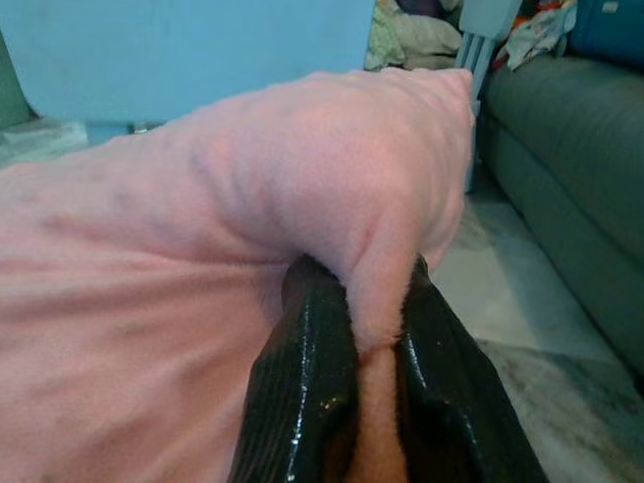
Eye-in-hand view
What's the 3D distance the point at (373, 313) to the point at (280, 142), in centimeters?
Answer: Estimated: 4.2 centimeters.
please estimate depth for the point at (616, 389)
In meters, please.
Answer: 0.721 meters.
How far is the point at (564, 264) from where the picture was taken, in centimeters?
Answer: It's roughly 86.9 centimeters from the lens.
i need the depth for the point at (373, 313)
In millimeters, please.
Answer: I'd say 66 millimeters.
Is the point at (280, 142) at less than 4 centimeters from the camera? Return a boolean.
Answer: False
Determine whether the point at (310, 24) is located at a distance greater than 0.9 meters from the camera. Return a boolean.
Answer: False
